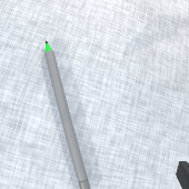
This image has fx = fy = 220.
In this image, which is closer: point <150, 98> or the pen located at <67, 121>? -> the pen located at <67, 121>
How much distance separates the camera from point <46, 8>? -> approx. 207 mm
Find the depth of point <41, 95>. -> approx. 188 mm
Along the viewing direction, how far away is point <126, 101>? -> approx. 210 mm
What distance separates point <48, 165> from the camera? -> approx. 176 mm
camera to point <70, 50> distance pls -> approx. 205 mm
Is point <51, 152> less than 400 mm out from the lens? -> yes
